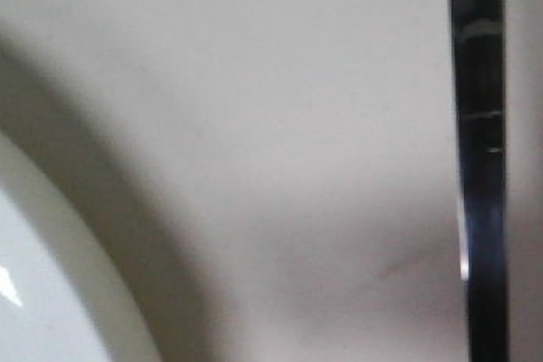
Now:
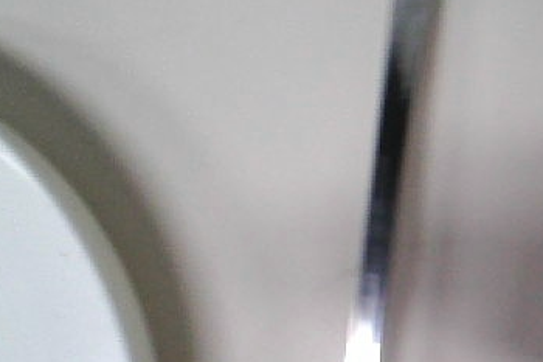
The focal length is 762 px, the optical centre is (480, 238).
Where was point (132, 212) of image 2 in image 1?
[123, 203]
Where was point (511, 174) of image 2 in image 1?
out of view
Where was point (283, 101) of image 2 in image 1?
[299, 50]
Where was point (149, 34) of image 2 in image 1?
out of view
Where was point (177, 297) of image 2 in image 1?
[188, 309]
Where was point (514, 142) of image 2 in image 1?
out of view
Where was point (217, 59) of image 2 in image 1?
out of view
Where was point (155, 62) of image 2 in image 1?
[130, 5]
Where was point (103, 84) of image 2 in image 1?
[68, 38]
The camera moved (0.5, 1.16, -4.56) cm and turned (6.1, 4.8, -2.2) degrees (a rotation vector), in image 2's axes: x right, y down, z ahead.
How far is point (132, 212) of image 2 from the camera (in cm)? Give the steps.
Match in image 1: (123, 203)
Lens distortion: small
Without the rotation = (123, 203) rotated by (-6.1, -4.8, 2.2) degrees = (42, 269)
Disparity in x = 42 - 132 = -90 px
Pixels from centre = 42 - 480 = -438 px
Depth = (focal length · move right - pixels from centre · move ahead) / disparity = (762 · 0.5 - (-438) · (-4.56)) / (-90) = (381 - 1997.28) / (-90) = -1616.28 / (-90) = 18.0 cm
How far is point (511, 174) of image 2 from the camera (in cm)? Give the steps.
Match in image 1: out of view, so can't triangulate
Depth by eye ≈ 16.3 cm
